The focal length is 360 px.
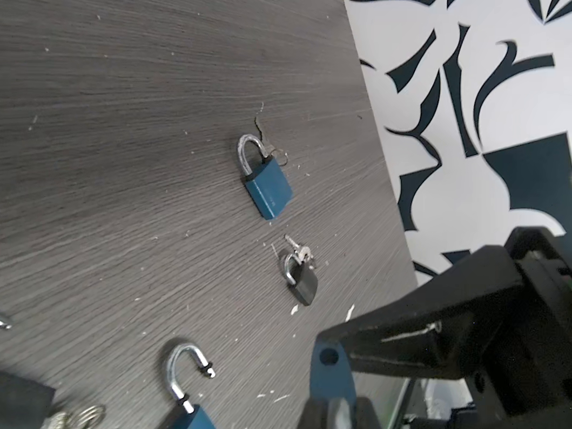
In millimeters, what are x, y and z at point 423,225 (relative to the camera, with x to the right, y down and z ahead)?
(283, 20, 707)

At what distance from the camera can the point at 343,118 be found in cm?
52.8

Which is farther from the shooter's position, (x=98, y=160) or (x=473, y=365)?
(x=98, y=160)

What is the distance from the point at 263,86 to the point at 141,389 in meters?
0.275

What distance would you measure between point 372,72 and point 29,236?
0.630m

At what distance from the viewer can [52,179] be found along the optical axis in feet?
0.689

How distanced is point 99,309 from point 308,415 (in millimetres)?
171

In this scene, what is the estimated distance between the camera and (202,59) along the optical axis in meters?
0.317

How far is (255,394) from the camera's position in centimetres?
29.5

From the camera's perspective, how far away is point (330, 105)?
1.648 ft

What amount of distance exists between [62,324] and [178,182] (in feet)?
0.360

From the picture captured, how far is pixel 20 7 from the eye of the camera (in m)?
0.214

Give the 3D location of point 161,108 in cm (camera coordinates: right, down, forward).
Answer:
(-8.6, -7.1, 27.4)

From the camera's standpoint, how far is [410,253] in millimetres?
735

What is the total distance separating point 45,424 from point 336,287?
29.8cm

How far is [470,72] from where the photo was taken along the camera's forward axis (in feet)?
1.951

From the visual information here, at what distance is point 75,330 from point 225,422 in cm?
12.3

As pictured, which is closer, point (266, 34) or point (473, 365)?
point (473, 365)

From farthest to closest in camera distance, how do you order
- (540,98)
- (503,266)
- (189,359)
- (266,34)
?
1. (540,98)
2. (266,34)
3. (189,359)
4. (503,266)

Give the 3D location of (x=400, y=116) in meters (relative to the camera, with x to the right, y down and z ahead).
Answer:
(0.225, -0.178, 0.678)

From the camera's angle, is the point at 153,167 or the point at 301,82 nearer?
the point at 153,167

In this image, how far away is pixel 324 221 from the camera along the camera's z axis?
1.417 ft

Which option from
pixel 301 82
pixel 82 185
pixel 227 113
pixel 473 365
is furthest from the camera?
pixel 301 82
